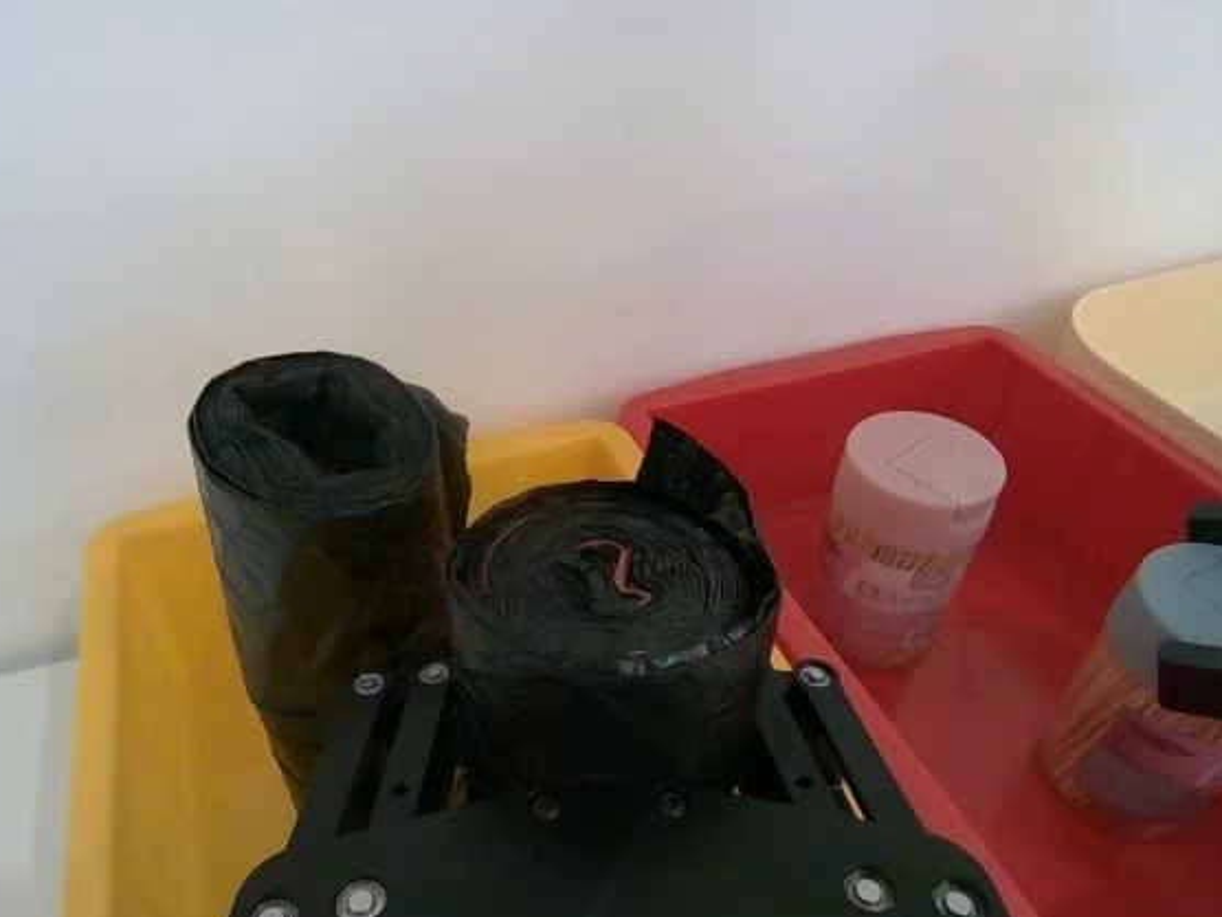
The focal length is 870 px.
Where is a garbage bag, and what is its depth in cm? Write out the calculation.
Location: (607, 627)
Opposite edges: (449, 607), (779, 603)
Apparent span = √((779 − 449)² + (607 − 603)²) = 330 px
Actual span ≈ 4.9 cm
Depth = focal length × actual span ÷ apparent span = 870 × 4.9 ÷ 330 = 12.9 cm
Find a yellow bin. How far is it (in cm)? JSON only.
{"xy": [148, 816], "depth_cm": 22.1}
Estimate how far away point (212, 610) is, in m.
0.294
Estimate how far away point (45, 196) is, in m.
0.213
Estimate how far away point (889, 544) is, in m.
0.291
